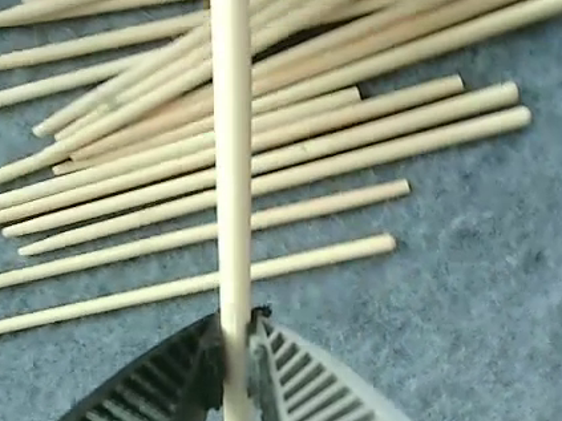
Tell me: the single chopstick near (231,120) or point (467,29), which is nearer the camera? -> In the depth comparison of the single chopstick near (231,120) and point (467,29), the closer one is the single chopstick near (231,120).
